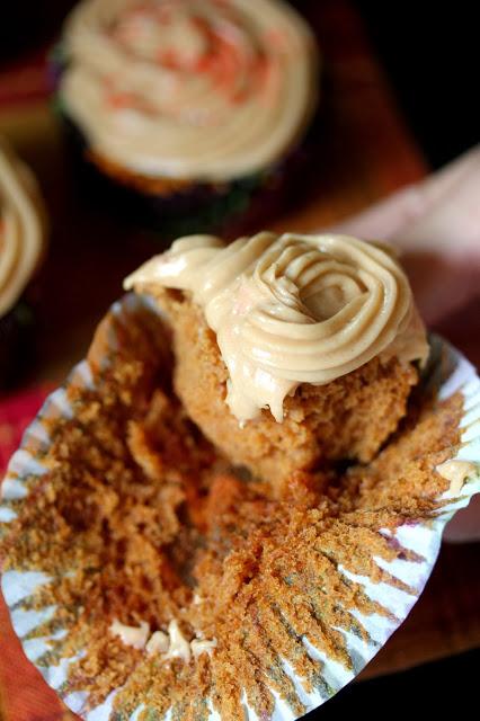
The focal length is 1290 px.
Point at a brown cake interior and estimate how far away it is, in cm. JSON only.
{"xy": [305, 411], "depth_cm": 23.6}
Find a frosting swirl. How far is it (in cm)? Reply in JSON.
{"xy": [292, 309], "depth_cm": 22.7}
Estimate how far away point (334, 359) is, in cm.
22.7
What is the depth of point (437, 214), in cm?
31.0
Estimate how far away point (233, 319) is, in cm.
23.1
